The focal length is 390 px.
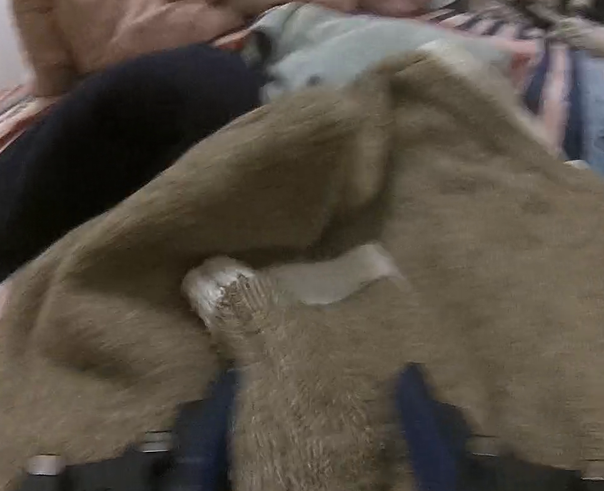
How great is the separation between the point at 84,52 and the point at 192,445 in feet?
2.146

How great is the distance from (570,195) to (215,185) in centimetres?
22.6

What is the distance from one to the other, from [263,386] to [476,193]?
0.173 meters

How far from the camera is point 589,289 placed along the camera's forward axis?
0.153 m

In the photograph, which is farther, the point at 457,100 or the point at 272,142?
the point at 457,100

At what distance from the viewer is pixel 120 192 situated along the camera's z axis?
20.3 centimetres

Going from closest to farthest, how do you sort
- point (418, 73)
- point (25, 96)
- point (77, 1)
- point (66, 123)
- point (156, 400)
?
point (156, 400) < point (66, 123) < point (418, 73) < point (77, 1) < point (25, 96)

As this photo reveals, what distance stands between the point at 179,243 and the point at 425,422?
101 millimetres

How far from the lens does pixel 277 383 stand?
0.103m

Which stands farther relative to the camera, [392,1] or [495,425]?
[392,1]

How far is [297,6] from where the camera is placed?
1.051 ft

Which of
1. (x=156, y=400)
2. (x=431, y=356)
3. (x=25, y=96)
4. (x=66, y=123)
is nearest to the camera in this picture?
(x=156, y=400)

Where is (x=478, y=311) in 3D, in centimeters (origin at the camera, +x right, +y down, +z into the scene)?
(7.8, 2.8, 15.5)

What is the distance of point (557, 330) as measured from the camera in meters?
0.140

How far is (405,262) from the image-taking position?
0.593ft

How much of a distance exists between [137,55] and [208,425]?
0.642 m

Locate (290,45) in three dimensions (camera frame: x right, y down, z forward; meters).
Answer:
(-0.012, -0.177, 0.306)

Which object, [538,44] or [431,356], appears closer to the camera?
[431,356]

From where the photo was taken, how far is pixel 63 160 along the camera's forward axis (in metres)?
0.186

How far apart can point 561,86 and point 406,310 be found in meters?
0.557

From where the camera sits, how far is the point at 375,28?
287 millimetres

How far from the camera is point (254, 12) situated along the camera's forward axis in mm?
830

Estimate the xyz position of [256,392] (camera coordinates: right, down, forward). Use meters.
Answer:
(-0.013, 0.040, 0.099)
